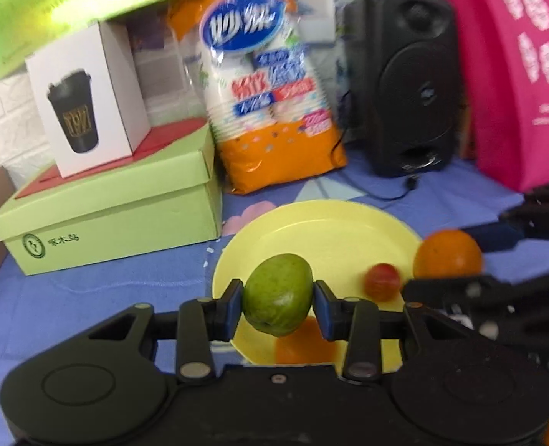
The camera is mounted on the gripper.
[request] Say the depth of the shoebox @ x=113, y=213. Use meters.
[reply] 0.253 meters, roughly.
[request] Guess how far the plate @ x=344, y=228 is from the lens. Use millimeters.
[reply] It's roughly 287 millimeters from the lens.
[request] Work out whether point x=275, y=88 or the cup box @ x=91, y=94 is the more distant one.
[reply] I'd go with point x=275, y=88.
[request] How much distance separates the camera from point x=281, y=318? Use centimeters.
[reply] Somewhere near 12.6 centimeters.
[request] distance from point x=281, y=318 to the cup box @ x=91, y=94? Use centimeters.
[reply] My estimate is 27.4 centimeters.
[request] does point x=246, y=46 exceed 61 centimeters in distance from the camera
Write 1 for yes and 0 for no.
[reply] 0
